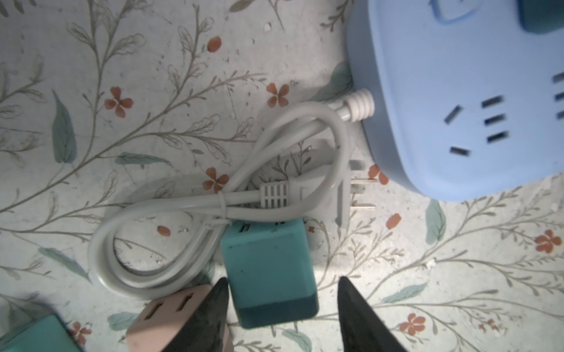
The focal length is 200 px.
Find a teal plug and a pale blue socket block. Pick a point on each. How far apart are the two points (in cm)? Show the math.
Teal plug: at (268, 267), depth ≈ 8.9 cm
Pale blue socket block: at (457, 91), depth ≈ 7.2 cm
Gap in the image plane ≈ 9.8 cm
Depth gap = 8.9 − 7.2 = 1.7 cm
Total distance = √(gap in the image plane² + depth gap²) = √(9.8² + 1.7²) = 9.9 cm
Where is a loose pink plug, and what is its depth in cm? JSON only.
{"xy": [170, 320], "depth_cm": 9.8}
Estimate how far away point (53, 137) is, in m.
0.107
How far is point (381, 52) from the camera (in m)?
0.072
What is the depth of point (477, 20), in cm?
6.8
